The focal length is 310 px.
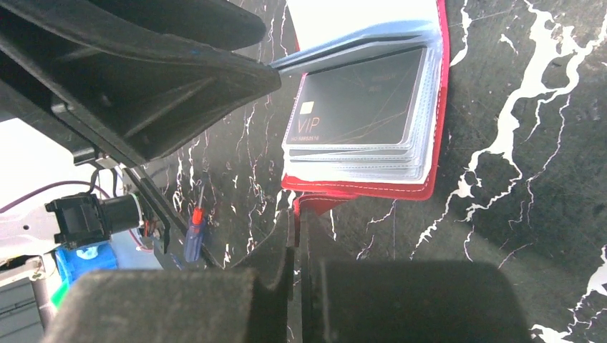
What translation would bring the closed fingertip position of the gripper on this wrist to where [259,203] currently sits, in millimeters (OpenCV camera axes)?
(-35, 10, 153)

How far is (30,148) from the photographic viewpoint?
0.668 m

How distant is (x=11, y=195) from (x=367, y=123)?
871mm

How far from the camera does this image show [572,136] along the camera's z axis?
129 millimetres

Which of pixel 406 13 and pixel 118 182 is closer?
pixel 406 13

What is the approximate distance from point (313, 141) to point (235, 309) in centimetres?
14.7

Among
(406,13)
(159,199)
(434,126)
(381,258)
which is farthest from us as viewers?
(159,199)

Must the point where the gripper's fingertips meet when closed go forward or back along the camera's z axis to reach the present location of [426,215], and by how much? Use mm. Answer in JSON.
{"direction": "forward", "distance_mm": 34}

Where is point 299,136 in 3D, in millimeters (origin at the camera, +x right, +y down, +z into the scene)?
(-3, -22, 181)

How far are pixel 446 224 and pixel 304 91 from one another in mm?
114

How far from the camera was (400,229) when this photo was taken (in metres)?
0.197

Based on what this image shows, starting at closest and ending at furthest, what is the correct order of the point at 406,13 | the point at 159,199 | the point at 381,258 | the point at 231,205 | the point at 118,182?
the point at 406,13
the point at 381,258
the point at 231,205
the point at 159,199
the point at 118,182

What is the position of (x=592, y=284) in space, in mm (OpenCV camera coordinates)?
(126, 48, 135)

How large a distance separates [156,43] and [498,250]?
0.184 meters

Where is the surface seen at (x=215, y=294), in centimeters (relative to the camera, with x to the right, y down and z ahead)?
(-0.9, 1.2, 3.1)

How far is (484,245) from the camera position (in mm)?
163

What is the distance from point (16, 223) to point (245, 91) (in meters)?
0.438

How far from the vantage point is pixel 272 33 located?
24.4cm

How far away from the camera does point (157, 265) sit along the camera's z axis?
576 mm

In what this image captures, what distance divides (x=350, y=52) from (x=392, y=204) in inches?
3.83

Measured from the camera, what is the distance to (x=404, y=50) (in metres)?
0.152

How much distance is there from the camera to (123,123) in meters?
0.132

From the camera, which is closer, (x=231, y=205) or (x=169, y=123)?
(x=169, y=123)

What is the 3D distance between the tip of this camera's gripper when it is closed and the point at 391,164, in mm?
54

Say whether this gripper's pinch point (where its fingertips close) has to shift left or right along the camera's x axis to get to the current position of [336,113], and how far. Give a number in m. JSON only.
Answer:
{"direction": "right", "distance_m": 0.025}

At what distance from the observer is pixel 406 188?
14.5cm

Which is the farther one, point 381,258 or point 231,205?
point 231,205
